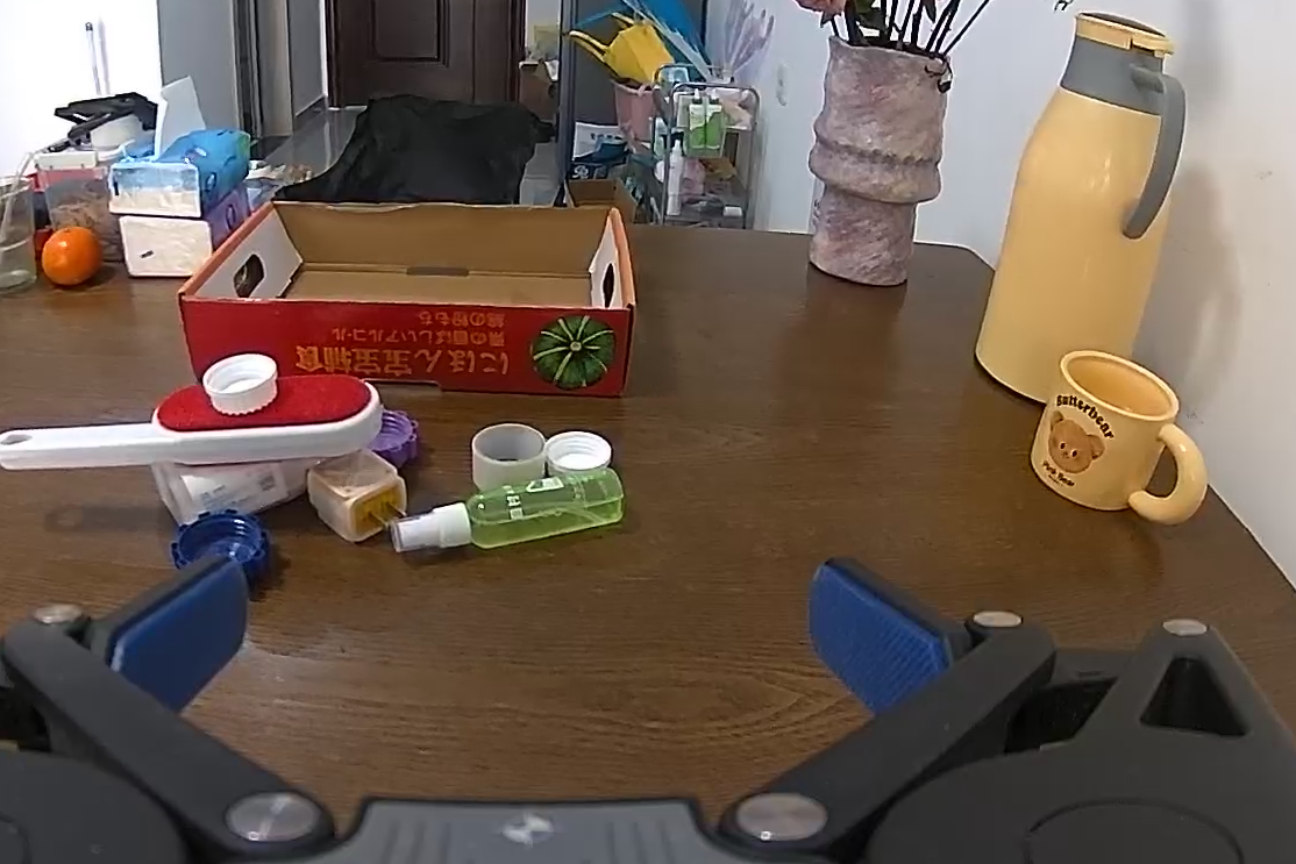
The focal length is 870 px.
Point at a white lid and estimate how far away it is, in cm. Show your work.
Pixel: (447, 525)
Edges: (392, 537), (469, 522)
Size in the image = √((469 - 392)² + (537 - 522)²) = 78 px
Physical size ≈ 4.2 cm
Depth = focal length · physical size / size in the image = 870 · 4.2 / 78 = 46.8 cm
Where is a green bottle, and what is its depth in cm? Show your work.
Pixel: (563, 504)
Edges: (392, 539), (621, 491)
Size in the image = √((621 - 392)² + (539 - 491)²) = 234 px
Physical size ≈ 13.0 cm
Depth = focal length · physical size / size in the image = 870 · 13.0 / 234 = 48.3 cm
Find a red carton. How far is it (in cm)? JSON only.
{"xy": [337, 320], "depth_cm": 59.9}
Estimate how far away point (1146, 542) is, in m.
0.466
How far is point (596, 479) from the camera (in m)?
0.485
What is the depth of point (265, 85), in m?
4.068
